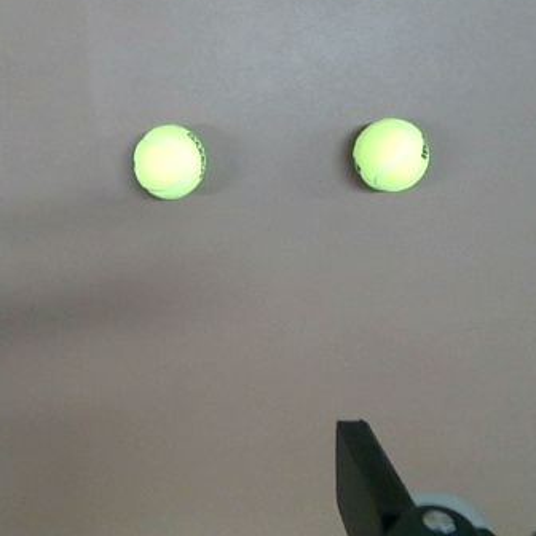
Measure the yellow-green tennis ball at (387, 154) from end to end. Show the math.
True size ≈ 6.6 cm
Endpoints: (353, 154), (428, 154)
Size in pixels = 428 − 353 = 75 px
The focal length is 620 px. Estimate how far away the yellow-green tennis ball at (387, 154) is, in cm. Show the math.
Distance from the camera = focal length × true size ÷ size in pixels = 620 × 6.6 ÷ 75 = 54.6 cm
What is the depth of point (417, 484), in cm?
66.1
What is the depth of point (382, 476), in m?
0.120
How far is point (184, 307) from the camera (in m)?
0.633
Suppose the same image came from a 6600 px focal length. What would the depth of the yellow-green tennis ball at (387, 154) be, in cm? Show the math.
Distance from the camera = focal length × true size ÷ size in pixels = 6600 × 6.6 ÷ 75 = 580.8 cm
